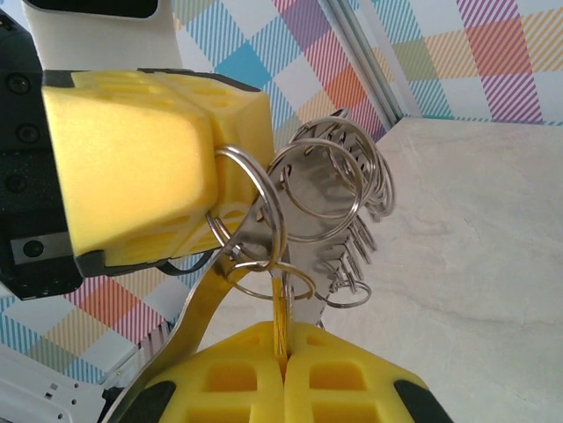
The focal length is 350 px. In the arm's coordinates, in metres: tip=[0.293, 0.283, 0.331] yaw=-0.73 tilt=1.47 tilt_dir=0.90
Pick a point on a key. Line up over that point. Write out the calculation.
Key: pixel (281, 309)
Spot straight below the gripper: (282, 343)
Offset right in the picture ~ 0.010 m
Offset up in the picture ~ -0.005 m (as if seen from straight overhead; perspective puts the point's pixel above the landing spot)
Picture right, in the arm's axes = (cos(yaw), sin(yaw)) = (cos(-0.73), sin(-0.73)) = (0.745, -0.667)
Picture up, in the arm's axes = (-sin(yaw), cos(yaw)) = (0.667, 0.745)
Move = offset right * picture right + offset up * picture up = 0.010 * (0.745, -0.667) + (-0.005) * (0.667, 0.745) = (0.004, -0.010) m
New position = tip + move = (0.293, 0.283) + (0.004, -0.010) = (0.297, 0.273) m
Length of the move = sqrt(0.004**2 + (-0.010)**2) = 0.011 m
Lined up to begin with (within 0.02 m)? 0.011 < 0.02, so yes
